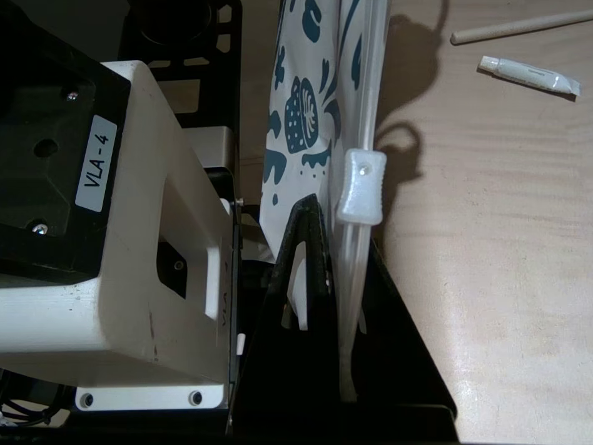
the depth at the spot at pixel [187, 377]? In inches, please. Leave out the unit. 10.6
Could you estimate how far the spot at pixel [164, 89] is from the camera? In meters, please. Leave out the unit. 0.484
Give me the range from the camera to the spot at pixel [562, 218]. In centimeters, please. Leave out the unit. 27.2
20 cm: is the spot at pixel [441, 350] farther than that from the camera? yes
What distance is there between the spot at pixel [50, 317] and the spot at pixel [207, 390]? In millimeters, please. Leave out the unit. 227
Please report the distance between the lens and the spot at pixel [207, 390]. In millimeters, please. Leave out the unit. 343
